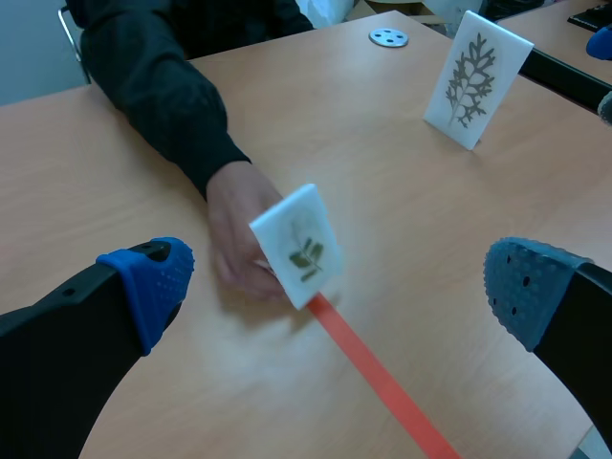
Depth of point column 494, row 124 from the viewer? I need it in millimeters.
535 millimeters
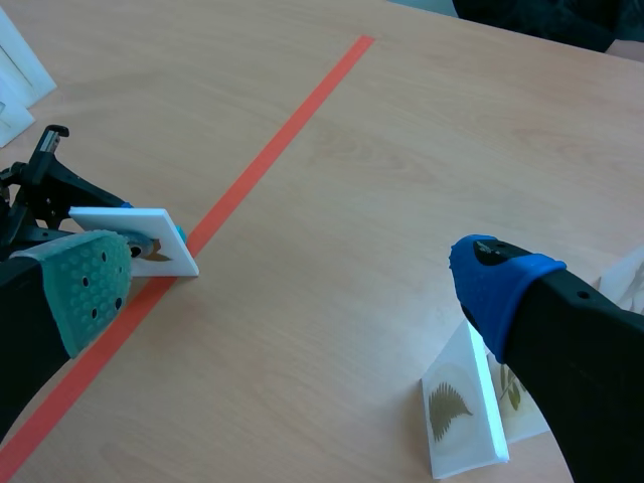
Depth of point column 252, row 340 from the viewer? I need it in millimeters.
311 millimeters
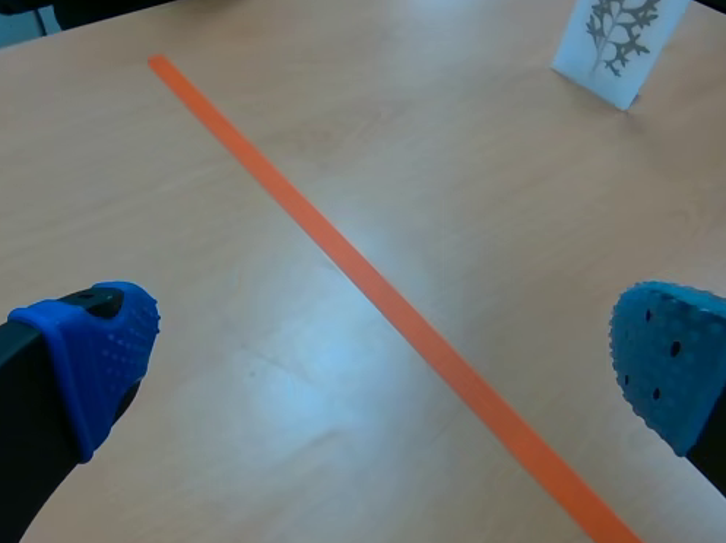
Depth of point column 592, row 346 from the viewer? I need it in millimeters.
361 millimeters
